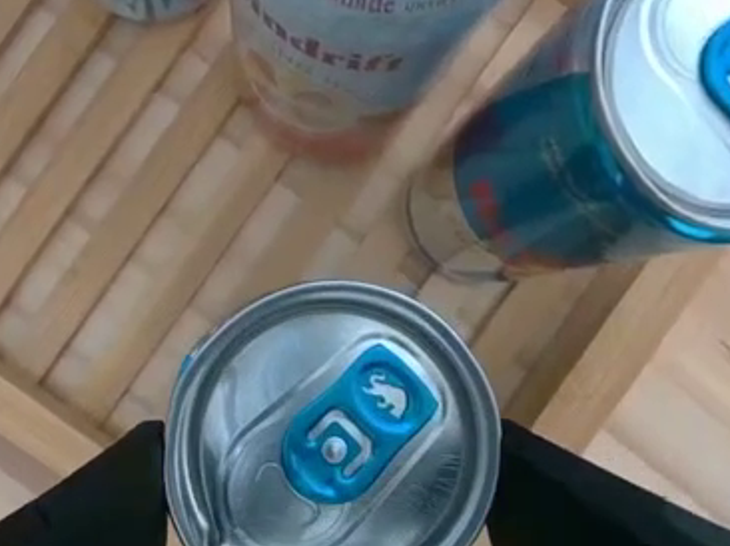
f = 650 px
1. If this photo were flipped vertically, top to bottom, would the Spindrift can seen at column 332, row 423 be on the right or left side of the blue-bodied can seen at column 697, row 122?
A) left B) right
A) left
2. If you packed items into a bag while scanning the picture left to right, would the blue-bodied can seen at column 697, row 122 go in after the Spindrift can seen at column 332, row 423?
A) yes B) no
A) yes
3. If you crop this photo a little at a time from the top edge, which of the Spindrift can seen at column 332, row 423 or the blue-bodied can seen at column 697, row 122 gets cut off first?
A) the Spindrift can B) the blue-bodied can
B) the blue-bodied can
